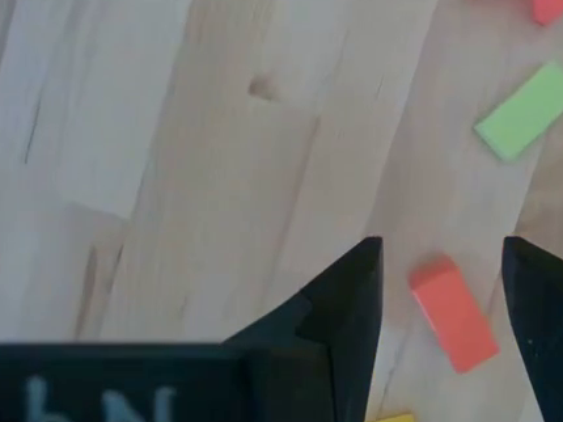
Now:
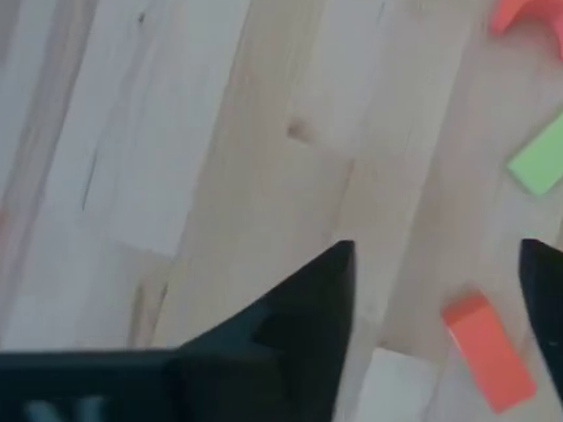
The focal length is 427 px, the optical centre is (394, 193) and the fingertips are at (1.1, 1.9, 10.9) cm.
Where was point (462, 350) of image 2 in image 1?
[427, 313]
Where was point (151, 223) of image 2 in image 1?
[104, 182]
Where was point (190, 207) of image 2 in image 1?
[146, 166]
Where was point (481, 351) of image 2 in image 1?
[445, 314]
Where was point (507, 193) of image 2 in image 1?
[476, 156]
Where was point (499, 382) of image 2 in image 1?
[463, 343]
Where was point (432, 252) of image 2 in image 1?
[399, 215]
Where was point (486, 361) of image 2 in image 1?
[450, 323]
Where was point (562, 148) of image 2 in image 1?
[532, 111]
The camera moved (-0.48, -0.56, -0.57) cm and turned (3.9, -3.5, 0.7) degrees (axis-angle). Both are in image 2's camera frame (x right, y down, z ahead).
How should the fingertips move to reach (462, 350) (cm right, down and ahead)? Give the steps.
Same point in image 1: (427, 313)
Lens distortion: small
Without the rotation = (427, 313) rotated by (-3.9, 3.5, -0.7) degrees = (456, 345)
Shift in x = 456 − 462 = -6 px, too small to triangulate
Depth ≈ 24.9 cm
Right of the camera = (x − centre x) × depth / focal length = (462 − 394) × 24.9 / 427 = 4.0 cm
Down from the camera = (y − centre y) × depth / focal length = (350 − 193) × 24.9 / 427 = 9.2 cm
Offset = (right, down, depth) − fingertips = (4.0, 9.2, 24.9) − (1.1, 1.9, 10.9) = (2.9, 7.3, 14.0) cm
Between the fingers? no
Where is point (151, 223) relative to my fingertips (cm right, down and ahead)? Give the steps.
Same point in image 1: (104, 182)
Lens distortion: small, but the parallax is too slight for a reliable depth
Depth ≈ 28.0 cm
Right of the camera ≈ -16.1 cm
Down from the camera ≈ 2.0 cm
Offset = (right, down, depth) − fingertips = (-16.1, 2.0, 28.0) − (1.1, 1.9, 10.9) = (-17.2, 0.1, 17.1) cm
Between the fingers? no
